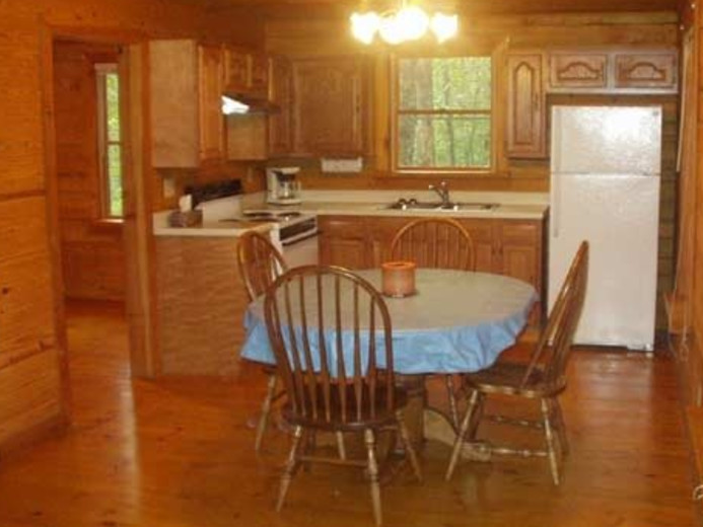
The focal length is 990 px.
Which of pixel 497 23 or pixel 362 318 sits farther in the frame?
pixel 497 23

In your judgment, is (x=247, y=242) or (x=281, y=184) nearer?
(x=247, y=242)

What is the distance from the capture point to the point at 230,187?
6350 mm

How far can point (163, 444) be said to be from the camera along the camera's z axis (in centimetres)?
432

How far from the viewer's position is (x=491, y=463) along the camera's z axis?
3.97 meters

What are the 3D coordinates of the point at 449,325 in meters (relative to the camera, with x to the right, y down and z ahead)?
(0.34, 0.21, 3.38)

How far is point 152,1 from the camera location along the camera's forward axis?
536 cm

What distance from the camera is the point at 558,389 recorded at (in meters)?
3.70

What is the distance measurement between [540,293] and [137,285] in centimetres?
246

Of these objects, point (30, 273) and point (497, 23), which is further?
point (497, 23)

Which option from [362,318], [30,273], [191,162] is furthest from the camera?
[191,162]

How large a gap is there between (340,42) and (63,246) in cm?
287

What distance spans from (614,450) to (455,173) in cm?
294

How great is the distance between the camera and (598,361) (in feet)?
18.8

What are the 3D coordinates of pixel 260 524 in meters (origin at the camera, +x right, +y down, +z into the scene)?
(-0.32, 0.91, 3.44)

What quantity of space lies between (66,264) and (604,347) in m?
4.28

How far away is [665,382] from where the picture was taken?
522 cm

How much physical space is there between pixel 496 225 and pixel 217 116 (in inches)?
72.5

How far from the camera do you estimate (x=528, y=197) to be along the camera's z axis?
260 inches

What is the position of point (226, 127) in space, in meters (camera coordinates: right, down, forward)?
(-0.78, -0.85, 6.18)

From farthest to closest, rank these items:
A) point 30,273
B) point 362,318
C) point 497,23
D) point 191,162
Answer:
1. point 497,23
2. point 191,162
3. point 30,273
4. point 362,318

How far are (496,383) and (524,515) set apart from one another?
499 millimetres

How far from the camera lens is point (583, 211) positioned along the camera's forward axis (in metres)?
5.92
